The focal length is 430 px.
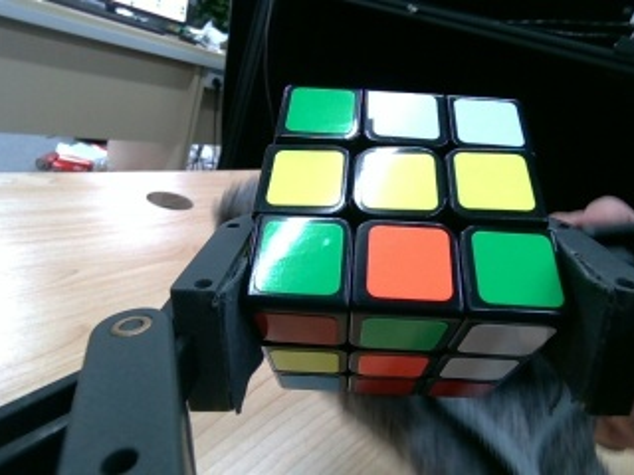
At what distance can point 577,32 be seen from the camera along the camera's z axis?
3.209 ft

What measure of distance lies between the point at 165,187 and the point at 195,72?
1480 mm

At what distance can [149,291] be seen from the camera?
0.321 m

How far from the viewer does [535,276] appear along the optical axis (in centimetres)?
7.7

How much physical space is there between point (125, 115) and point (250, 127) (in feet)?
1.676

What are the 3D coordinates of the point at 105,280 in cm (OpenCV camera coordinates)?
(-15.1, 3.1, 32.0)

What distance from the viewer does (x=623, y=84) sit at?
3.135 ft

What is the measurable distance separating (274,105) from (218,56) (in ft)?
1.658

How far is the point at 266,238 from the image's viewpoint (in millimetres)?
86

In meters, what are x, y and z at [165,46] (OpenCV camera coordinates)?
(-0.568, -0.721, 1.659)

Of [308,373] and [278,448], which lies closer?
[308,373]

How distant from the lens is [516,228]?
0.271ft

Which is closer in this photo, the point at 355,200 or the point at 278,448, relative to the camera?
the point at 355,200

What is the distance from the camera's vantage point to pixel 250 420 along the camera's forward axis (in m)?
0.240

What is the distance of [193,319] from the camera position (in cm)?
7.4

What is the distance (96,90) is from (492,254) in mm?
1764

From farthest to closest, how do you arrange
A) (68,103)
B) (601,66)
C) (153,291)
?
(68,103) → (601,66) → (153,291)
